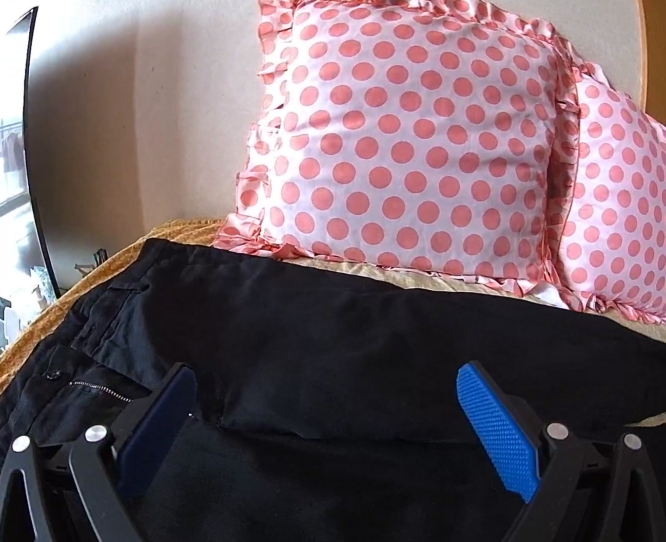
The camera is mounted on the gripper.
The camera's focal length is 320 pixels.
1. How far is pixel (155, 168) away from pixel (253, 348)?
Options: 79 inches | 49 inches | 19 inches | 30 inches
19 inches
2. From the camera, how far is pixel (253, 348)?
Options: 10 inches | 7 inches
10 inches
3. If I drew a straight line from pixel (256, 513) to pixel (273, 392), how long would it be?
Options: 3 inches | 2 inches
3 inches
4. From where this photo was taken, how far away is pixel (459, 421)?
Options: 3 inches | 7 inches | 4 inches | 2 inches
7 inches
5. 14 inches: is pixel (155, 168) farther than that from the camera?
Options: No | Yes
Yes
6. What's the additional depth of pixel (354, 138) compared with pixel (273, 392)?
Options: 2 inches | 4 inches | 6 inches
6 inches
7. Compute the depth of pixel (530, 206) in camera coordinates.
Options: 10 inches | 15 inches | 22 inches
15 inches
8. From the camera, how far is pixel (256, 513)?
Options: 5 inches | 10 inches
5 inches
